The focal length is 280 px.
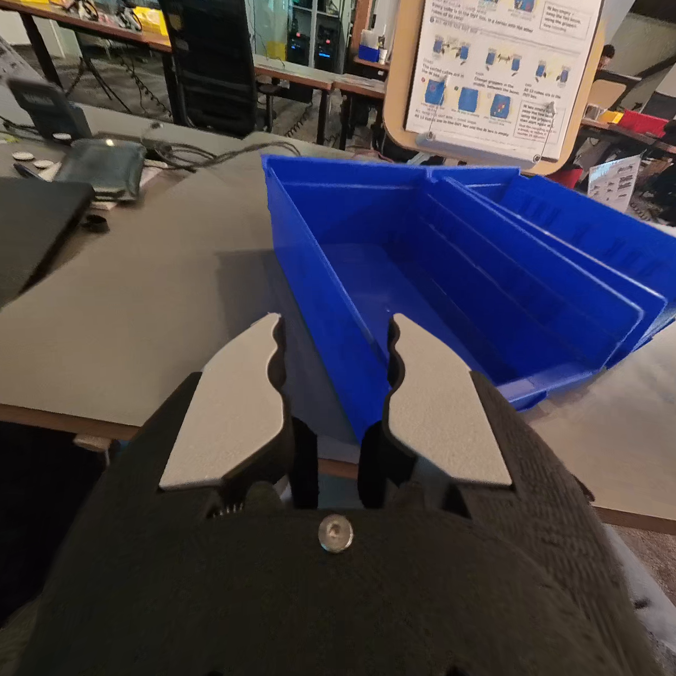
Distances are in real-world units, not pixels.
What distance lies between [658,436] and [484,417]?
1.056 feet

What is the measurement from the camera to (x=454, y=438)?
70 millimetres

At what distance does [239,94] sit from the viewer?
169.6cm

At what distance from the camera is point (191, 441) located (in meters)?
0.070

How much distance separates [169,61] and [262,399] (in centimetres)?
302.4

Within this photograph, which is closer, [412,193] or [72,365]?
[72,365]

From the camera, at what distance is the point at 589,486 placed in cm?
21.5

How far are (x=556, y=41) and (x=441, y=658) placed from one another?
73.8cm

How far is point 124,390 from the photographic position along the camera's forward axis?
8.06 inches

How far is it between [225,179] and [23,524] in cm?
77.4

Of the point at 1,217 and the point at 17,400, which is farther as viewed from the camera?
the point at 1,217

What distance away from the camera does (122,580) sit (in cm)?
4.7

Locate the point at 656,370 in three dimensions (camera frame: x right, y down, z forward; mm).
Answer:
(364, 38, 324)

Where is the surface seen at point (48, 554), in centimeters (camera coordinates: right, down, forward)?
(-63.7, 47.5, 62.3)

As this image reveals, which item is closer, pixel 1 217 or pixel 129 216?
pixel 1 217

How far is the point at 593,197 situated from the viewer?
227.0cm

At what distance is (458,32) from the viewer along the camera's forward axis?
432 mm

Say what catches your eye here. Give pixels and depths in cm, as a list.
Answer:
- black laptop (33, 219): 33.1 cm
- empty blue bin (420, 278): 37.1 cm
- dark pouch (106, 168): 45.2 cm
